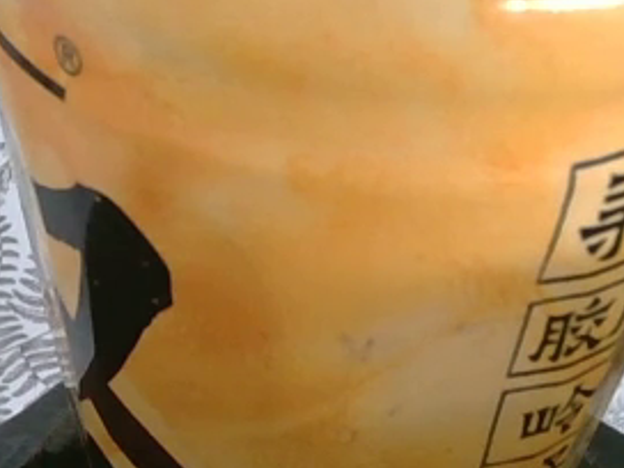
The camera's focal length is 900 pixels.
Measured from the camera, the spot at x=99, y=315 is 0.07 metres away.
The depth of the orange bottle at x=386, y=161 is 0.06 metres.
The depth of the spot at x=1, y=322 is 0.33 metres.
